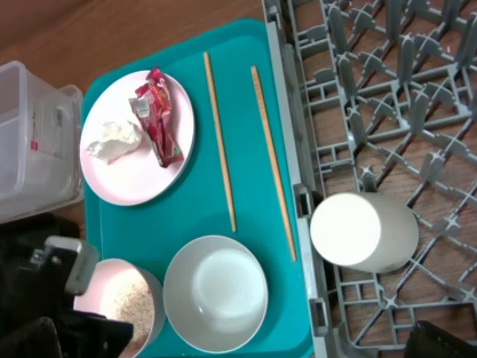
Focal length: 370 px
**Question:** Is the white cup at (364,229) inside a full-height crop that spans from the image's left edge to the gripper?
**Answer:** No

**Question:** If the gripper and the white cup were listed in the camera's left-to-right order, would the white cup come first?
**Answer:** No

